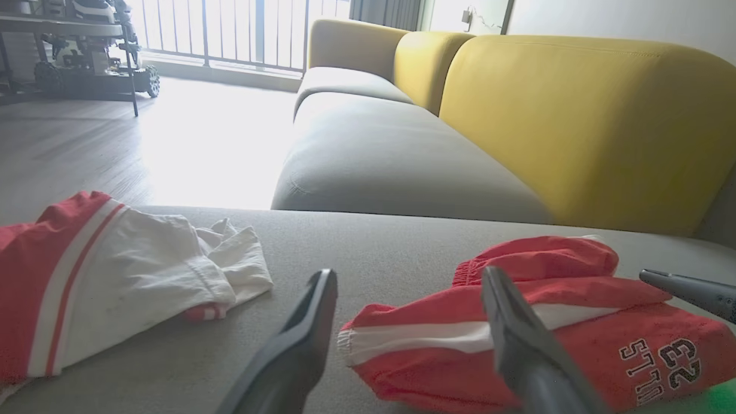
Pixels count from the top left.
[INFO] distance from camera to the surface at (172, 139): 198.5 cm
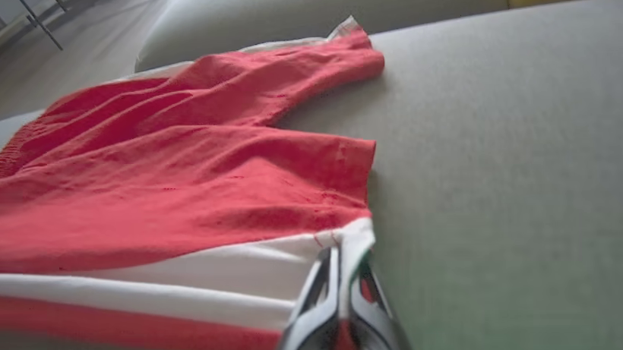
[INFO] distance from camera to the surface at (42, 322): 14.4 cm
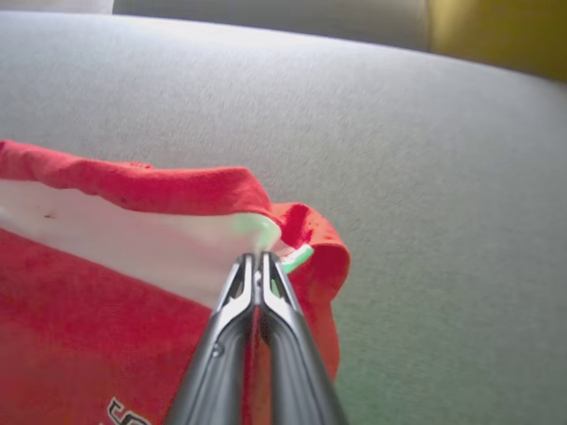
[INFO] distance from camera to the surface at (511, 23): 44.2 cm
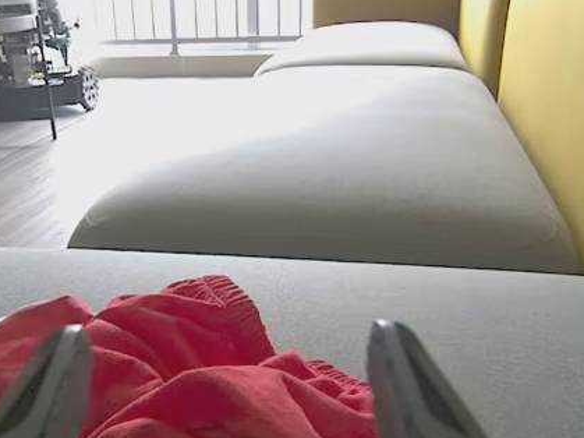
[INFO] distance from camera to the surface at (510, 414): 34.9 cm
